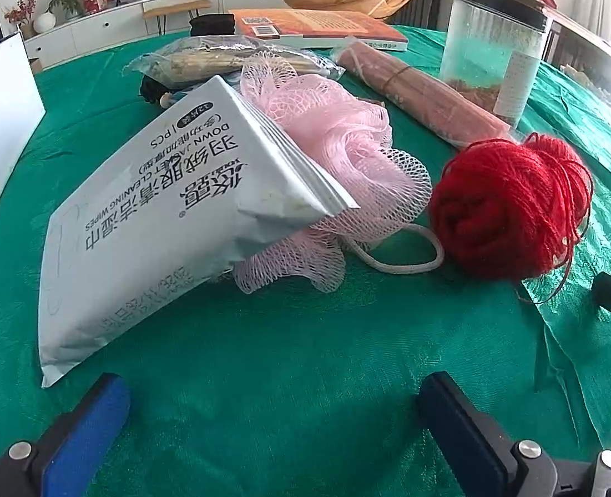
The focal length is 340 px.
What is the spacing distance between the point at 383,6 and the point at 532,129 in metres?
1.743

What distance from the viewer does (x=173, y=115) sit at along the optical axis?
118mm

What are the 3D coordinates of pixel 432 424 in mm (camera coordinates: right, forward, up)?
(43, 96, -56)

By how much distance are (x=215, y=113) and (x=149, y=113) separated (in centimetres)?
17.0

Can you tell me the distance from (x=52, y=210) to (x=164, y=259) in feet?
0.459

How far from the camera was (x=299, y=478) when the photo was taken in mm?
89

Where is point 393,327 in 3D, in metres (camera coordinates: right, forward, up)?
(0.035, 0.128, -0.030)

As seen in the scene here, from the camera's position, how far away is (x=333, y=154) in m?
0.108

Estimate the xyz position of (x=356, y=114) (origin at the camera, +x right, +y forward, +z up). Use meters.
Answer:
(0.022, 0.132, 0.055)

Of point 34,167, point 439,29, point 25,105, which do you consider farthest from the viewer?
point 439,29

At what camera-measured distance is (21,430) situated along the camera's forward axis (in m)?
0.084

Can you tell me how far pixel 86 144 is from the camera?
21.0cm

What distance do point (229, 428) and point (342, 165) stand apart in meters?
0.093

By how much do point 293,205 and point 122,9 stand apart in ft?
9.418

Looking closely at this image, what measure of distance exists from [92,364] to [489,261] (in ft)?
0.531

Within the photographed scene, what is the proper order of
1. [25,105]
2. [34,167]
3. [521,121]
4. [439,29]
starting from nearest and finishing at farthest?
[34,167] < [25,105] < [521,121] < [439,29]

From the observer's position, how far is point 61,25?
1.738 m

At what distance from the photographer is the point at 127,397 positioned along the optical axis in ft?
0.319

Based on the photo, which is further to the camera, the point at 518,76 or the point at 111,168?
the point at 518,76

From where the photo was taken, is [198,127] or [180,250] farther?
[198,127]

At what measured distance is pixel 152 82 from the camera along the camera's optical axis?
8.11 inches

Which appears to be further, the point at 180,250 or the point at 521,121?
the point at 521,121

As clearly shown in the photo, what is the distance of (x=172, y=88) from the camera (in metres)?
0.184
